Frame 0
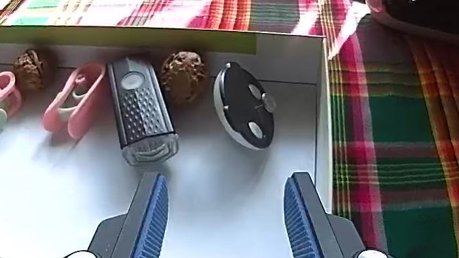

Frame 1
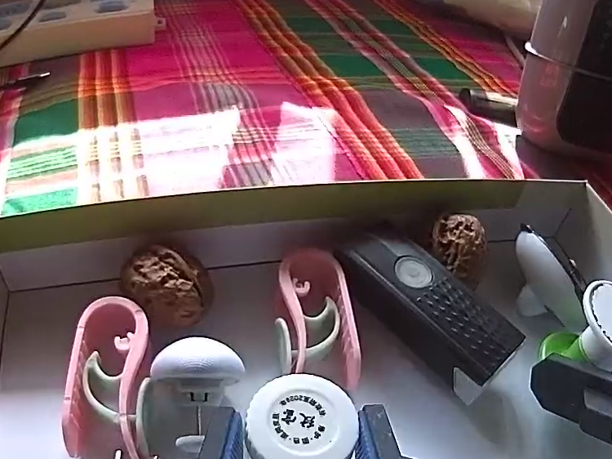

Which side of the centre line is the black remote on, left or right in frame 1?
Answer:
right
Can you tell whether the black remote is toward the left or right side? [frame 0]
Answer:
left
